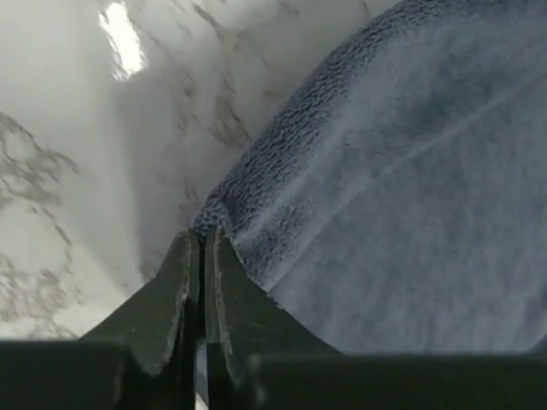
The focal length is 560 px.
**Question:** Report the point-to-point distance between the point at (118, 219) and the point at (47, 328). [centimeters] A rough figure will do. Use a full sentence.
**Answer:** As the crow flies, the point at (118, 219) to the point at (47, 328) is 5 cm.

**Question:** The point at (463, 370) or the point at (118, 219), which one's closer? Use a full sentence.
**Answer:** From the camera's viewpoint, the closer of the point at (118, 219) and the point at (463, 370) is the point at (463, 370).

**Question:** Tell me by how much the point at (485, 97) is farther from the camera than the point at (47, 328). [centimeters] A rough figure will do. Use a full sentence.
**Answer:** The depth of the point at (485, 97) exceeds that of the point at (47, 328) by 7 cm.

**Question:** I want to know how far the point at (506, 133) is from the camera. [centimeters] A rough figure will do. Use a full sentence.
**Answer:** The estimated depth of the point at (506, 133) from the camera is 31 cm.

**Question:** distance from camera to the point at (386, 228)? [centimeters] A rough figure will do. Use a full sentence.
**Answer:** The distance from the camera to the point at (386, 228) is 29 cm.

